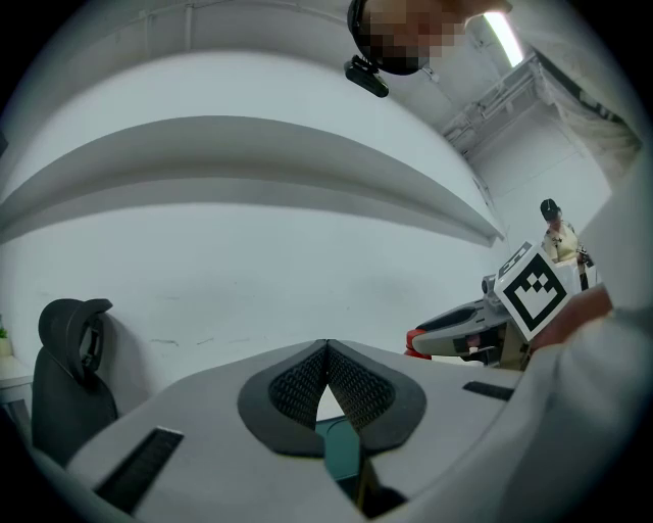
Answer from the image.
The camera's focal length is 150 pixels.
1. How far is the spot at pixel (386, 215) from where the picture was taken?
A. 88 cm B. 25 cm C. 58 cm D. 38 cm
C.
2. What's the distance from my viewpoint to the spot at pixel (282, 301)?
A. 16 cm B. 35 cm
B.
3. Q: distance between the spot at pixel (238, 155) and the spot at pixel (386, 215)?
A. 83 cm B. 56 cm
B.
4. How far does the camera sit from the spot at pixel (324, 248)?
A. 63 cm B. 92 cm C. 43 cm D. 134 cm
C.
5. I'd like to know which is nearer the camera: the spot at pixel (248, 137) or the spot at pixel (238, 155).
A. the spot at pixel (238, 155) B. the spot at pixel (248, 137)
B.
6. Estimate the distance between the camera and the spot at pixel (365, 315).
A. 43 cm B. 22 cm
A.
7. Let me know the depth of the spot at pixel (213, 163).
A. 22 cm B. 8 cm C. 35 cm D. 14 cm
C.
